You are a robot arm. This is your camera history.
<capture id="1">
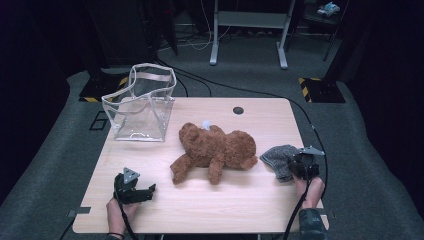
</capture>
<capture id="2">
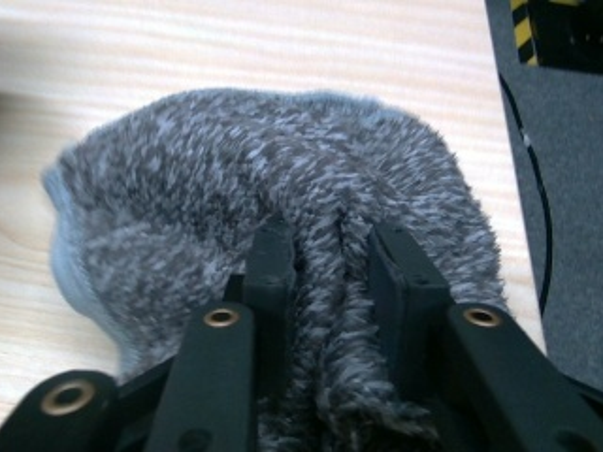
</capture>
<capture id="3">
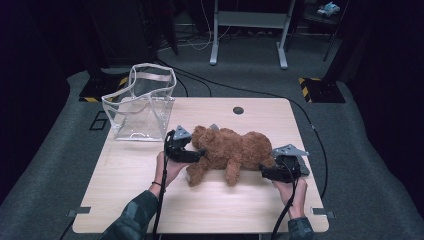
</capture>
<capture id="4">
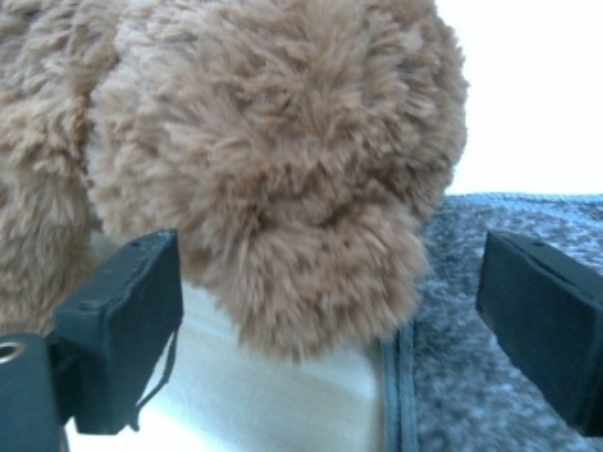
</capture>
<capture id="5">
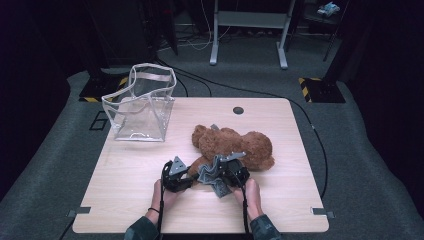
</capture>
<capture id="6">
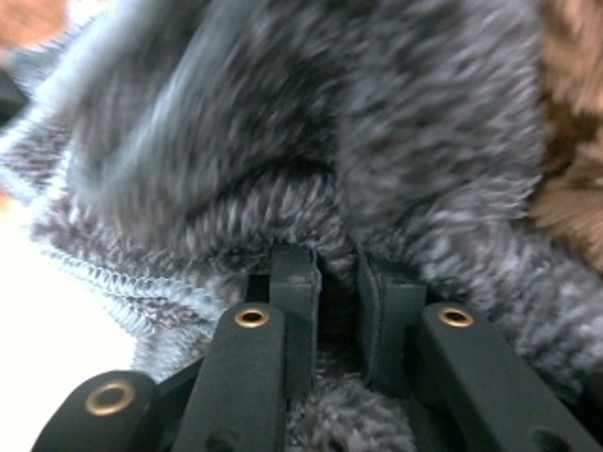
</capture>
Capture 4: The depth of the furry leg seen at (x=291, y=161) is 4.3 inches.
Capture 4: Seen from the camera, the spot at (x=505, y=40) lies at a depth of 11.1 inches.
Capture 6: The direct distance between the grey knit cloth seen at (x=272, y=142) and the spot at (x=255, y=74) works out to 0.5 inches.
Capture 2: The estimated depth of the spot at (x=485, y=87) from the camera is 8.0 inches.
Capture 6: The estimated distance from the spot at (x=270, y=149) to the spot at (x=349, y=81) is 0.8 inches.
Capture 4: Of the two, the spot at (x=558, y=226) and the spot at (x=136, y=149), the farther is the spot at (x=558, y=226).
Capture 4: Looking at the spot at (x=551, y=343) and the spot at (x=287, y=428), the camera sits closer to the spot at (x=551, y=343).
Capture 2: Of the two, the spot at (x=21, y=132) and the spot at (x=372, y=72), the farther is the spot at (x=372, y=72).
